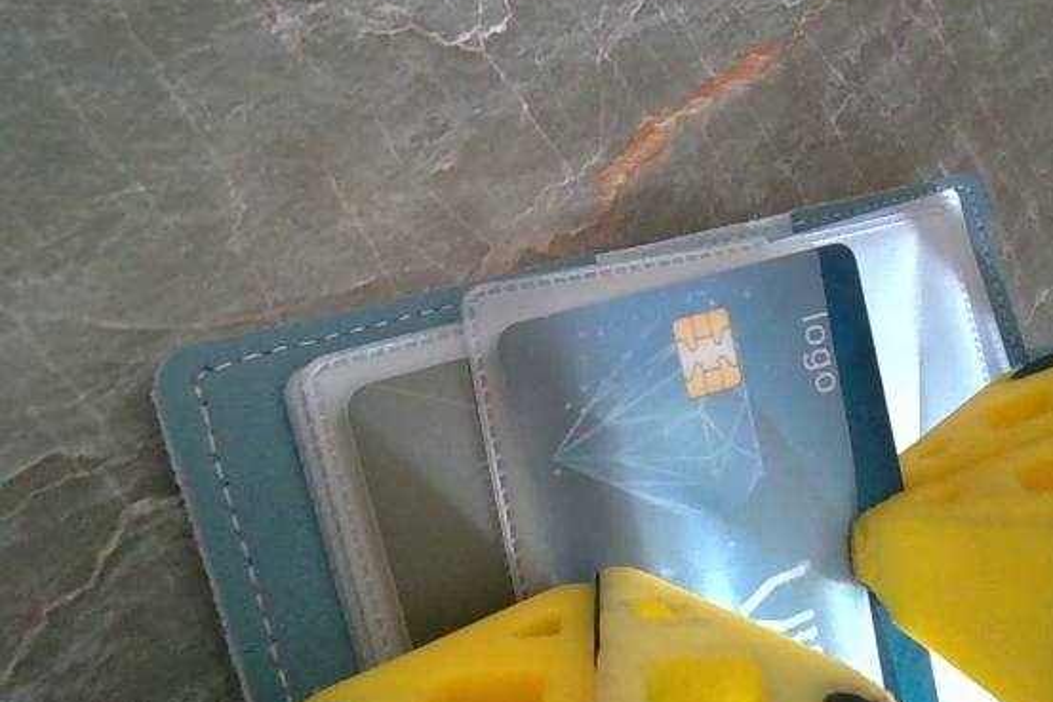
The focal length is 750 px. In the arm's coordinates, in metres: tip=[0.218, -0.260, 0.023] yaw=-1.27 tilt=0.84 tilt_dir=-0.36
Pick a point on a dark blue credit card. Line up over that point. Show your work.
Dark blue credit card: pixel (686, 430)
Going straight down, the gripper lands at: (555, 599)
Offset right in the image ≈ 0.010 m
Offset up in the image ≈ 0.023 m
Image right, in the arm's axes = (cos(yaw), sin(yaw)) = (cos(-1.27), sin(-1.27)) = (0.296, -0.955)
Image up, in the arm's axes = (-sin(yaw), cos(yaw)) = (0.955, 0.296)
Move = offset right × image right + offset up × image up = 0.010 × (0.296, -0.955) + 0.023 × (0.955, 0.296) = (0.025, -0.003) m
Target = tip + move = (0.218, -0.260) + (0.025, -0.003) = (0.243, -0.263) m
Distance to move = √(0.025² + (-0.003)²) = 0.025 m
Already lined up (within 0.02 m)? 0.025 ≥ 0.02, so no
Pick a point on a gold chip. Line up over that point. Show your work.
Gold chip: pixel (709, 354)
Going straight down, the gripper lands at: (555, 599)
Offset right in the image ≈ 0.014 m
Offset up in the image ≈ 0.033 m
Image right, in the arm's axes = (cos(yaw), sin(yaw)) = (cos(-1.27), sin(-1.27)) = (0.296, -0.955)
Image up, in the arm's axes = (-sin(yaw), cos(yaw)) = (0.955, 0.296)
Move = offset right × image right + offset up × image up = 0.014 × (0.296, -0.955) + 0.033 × (0.955, 0.296) = (0.036, -0.004) m
Target = tip + move = (0.218, -0.260) + (0.036, -0.004) = (0.254, -0.264) m
Distance to move = √(0.036² + (-0.004)²) = 0.036 m
Already lined up (within 0.02 m)? 0.036 ≥ 0.02, so no
